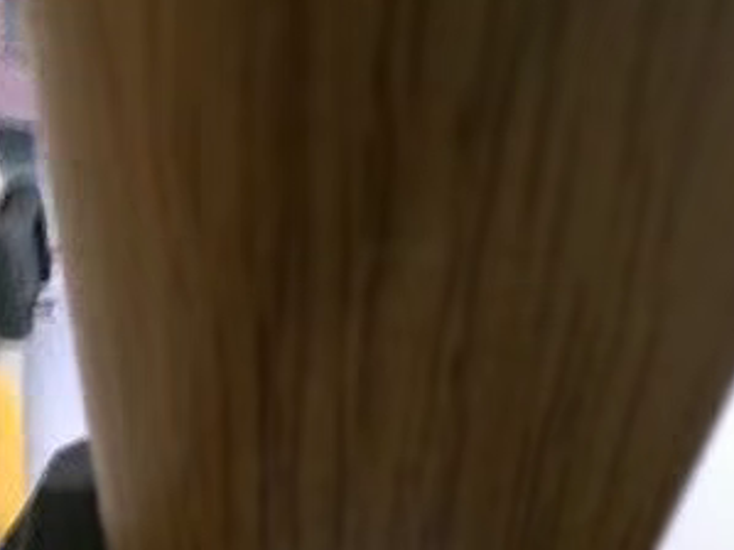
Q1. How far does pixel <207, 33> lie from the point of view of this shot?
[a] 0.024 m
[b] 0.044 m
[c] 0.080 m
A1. [b] 0.044 m

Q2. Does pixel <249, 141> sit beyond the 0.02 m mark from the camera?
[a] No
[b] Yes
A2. [b] Yes

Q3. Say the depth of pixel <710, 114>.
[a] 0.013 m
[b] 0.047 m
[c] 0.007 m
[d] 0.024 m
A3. [b] 0.047 m

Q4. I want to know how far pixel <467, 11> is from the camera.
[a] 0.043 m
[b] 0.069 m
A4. [a] 0.043 m

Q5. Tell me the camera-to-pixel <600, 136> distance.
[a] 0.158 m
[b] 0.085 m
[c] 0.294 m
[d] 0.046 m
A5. [d] 0.046 m

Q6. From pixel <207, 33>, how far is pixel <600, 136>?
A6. 0.018 m

